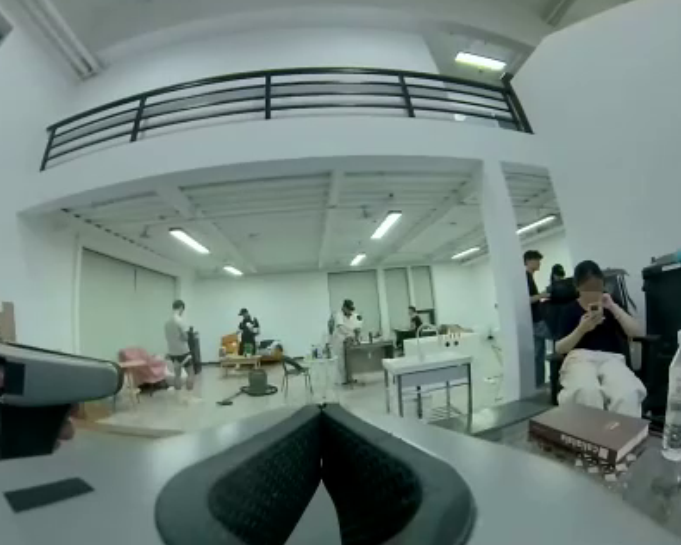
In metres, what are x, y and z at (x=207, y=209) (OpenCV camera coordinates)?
(-1.883, -0.909, 3.393)

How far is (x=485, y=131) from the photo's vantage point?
242.8cm

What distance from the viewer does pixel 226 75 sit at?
2385mm

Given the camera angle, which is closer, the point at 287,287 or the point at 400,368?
the point at 400,368

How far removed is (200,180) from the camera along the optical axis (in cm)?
224.7

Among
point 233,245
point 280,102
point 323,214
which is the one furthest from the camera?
point 233,245

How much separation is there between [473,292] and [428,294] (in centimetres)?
104.9

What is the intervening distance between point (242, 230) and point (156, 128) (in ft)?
7.121

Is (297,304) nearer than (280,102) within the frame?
No

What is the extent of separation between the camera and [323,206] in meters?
3.739

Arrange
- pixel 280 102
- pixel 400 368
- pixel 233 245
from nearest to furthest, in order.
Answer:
pixel 400 368
pixel 280 102
pixel 233 245

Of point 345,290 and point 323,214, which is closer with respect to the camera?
point 323,214

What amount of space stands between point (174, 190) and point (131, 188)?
1.801 feet

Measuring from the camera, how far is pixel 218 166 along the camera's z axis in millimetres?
2075

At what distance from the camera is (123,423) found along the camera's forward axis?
92.55 inches

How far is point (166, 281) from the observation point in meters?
5.453

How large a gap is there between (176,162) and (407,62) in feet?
10.256

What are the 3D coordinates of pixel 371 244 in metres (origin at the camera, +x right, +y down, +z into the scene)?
(0.607, -0.555, 5.048)

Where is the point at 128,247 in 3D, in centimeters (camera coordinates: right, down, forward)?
(-399.9, -49.4, 404.3)

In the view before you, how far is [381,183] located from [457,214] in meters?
2.005

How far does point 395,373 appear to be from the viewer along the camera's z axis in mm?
2027

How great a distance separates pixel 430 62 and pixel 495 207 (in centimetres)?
236.1

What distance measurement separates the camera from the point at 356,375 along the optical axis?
4.483 m
